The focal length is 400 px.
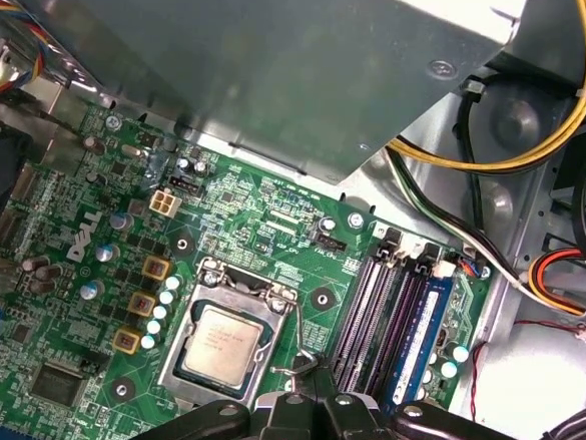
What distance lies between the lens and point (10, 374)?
0.187 metres

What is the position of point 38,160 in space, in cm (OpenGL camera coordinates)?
(-11.0, 2.5, -16.8)

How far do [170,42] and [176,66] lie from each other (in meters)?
0.018

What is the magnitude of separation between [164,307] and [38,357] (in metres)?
0.065

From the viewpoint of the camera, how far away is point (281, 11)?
81 mm

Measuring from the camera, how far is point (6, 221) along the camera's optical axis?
19.1 cm

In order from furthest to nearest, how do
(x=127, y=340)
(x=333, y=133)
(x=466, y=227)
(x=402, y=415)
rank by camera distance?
(x=466, y=227) > (x=127, y=340) > (x=333, y=133) > (x=402, y=415)

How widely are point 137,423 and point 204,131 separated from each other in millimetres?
149

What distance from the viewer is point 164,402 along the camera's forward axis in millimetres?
192

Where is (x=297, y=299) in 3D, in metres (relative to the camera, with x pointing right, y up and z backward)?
(0.002, -0.040, -0.201)

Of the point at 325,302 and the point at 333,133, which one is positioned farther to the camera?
the point at 325,302

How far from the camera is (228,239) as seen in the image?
0.201 meters

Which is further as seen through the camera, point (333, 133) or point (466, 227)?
point (466, 227)

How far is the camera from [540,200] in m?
0.220

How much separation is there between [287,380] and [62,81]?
0.632 ft

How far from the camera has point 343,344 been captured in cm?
19.8

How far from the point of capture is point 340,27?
0.258 ft
